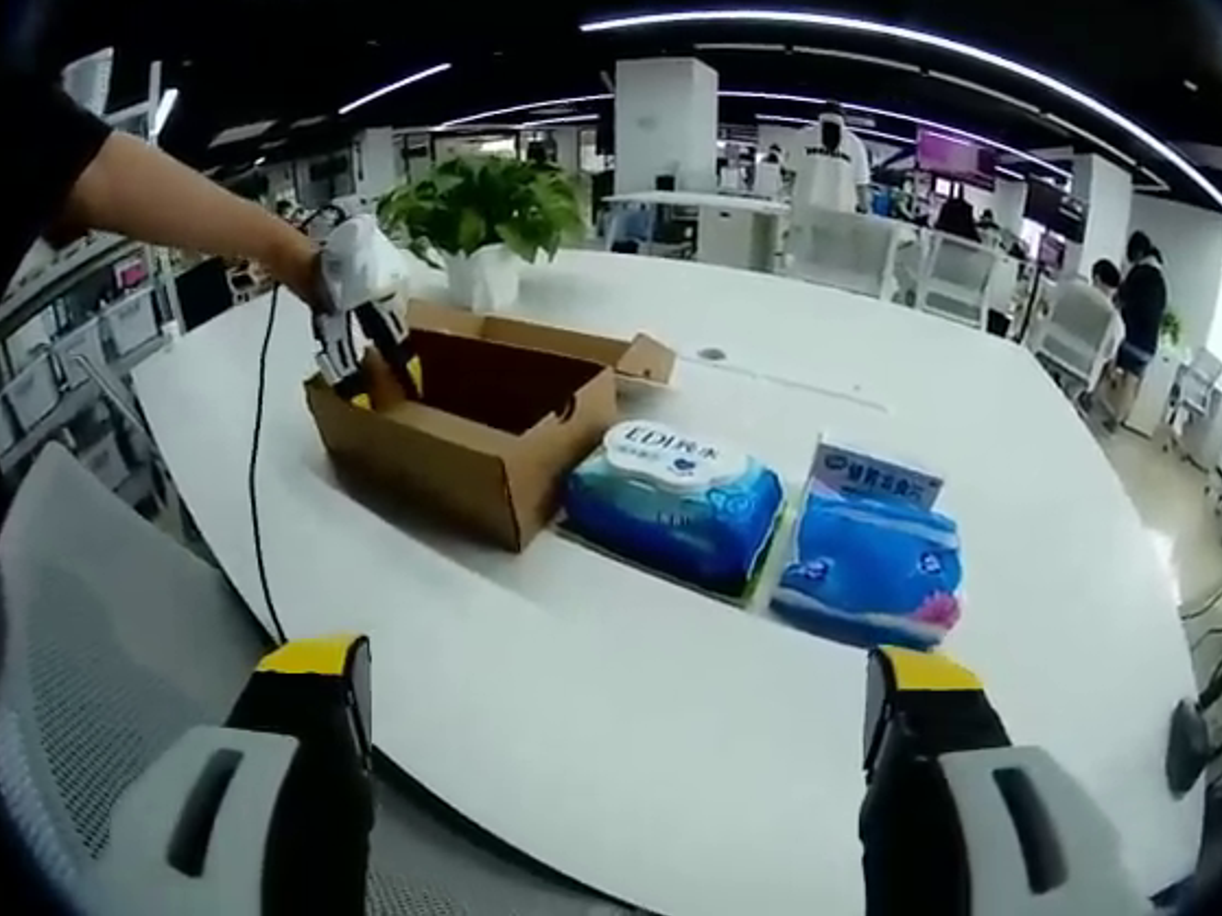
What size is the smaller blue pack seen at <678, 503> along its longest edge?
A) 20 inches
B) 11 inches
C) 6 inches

C) 6 inches

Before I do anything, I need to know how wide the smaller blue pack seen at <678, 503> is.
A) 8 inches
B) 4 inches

B) 4 inches

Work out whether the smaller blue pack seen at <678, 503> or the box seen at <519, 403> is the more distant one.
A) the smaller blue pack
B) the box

B) the box

